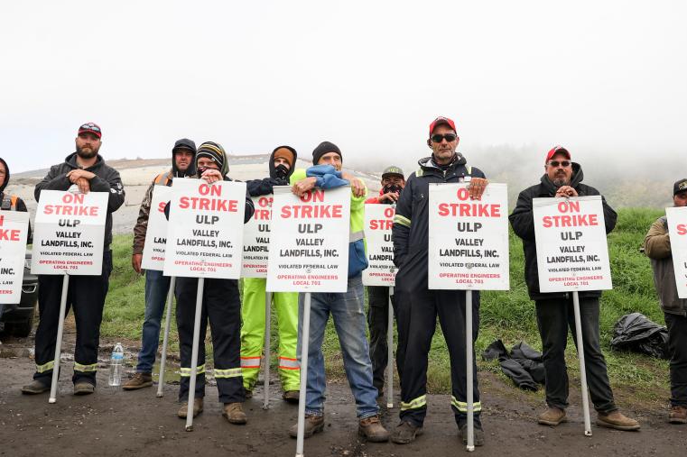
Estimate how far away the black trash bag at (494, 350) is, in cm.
765.6
